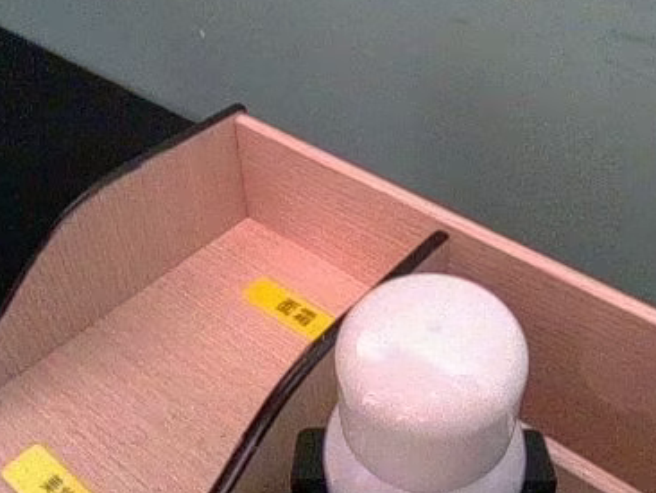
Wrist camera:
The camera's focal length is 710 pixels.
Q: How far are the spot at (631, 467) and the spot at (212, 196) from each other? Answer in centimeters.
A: About 19.6 cm.
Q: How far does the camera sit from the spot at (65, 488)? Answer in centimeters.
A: About 23.3 cm.
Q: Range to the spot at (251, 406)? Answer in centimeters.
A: Close to 25.2 cm.
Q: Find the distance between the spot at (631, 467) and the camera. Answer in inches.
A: The depth is 9.6 in.
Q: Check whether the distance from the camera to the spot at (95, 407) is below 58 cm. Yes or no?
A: Yes
